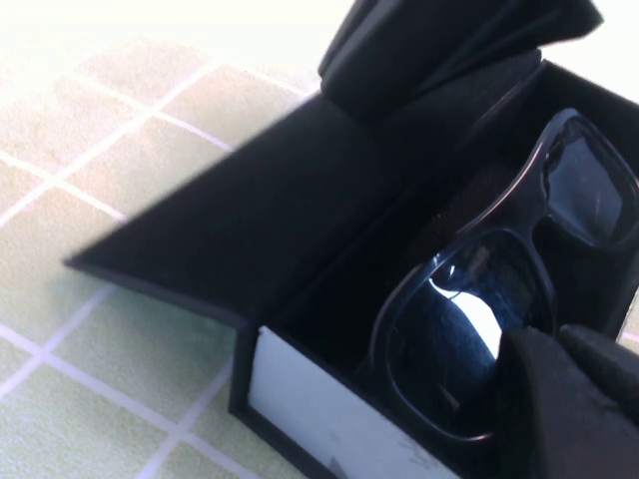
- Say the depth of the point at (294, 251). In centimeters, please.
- Maybe 14.2 cm.
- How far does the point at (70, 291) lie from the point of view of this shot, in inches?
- Around 6.4 in.
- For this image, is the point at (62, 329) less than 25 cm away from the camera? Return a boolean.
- True
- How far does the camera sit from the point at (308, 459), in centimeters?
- That's 13.9 cm.
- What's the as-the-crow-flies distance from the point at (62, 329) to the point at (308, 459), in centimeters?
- Estimated: 7.0 cm.
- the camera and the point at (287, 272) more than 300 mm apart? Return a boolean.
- False
